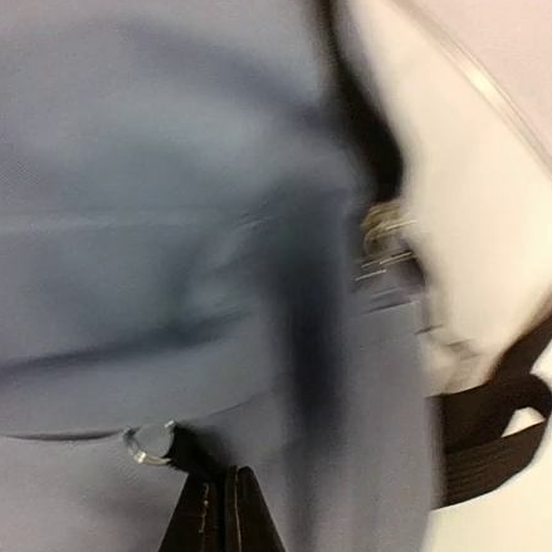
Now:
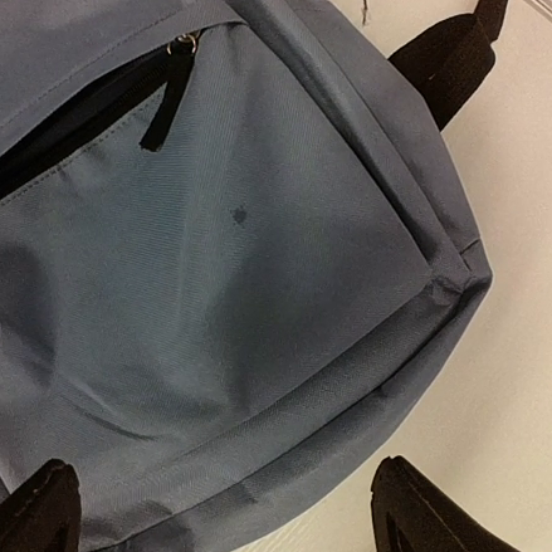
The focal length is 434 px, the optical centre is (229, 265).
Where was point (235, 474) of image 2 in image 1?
out of view
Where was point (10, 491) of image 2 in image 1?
out of view
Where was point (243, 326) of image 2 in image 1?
out of view
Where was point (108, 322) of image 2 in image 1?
out of view
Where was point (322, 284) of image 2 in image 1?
out of view
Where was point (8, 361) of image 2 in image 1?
out of view
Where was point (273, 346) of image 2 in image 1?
out of view
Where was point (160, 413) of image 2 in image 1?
out of view
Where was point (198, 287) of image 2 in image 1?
out of view
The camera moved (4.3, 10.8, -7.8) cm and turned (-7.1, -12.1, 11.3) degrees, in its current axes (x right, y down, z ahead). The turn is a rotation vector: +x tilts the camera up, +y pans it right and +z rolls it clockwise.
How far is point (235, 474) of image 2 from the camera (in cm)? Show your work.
Same point in image 1: out of view, so can't triangulate
Depth ≈ 18.4 cm
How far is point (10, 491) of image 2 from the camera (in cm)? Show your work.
Same point in image 1: out of view, so can't triangulate
Depth ≈ 18.1 cm
